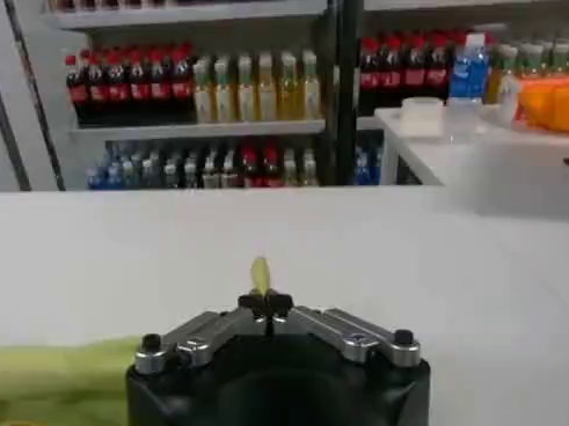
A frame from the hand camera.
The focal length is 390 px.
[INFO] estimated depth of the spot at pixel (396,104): 1.31 meters
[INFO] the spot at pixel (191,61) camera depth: 1.28 meters
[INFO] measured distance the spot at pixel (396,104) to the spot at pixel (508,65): 0.34 meters
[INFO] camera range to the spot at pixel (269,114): 1.29 meters
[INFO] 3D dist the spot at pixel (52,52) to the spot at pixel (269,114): 1.19 meters
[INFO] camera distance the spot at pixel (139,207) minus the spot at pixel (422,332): 0.24 meters
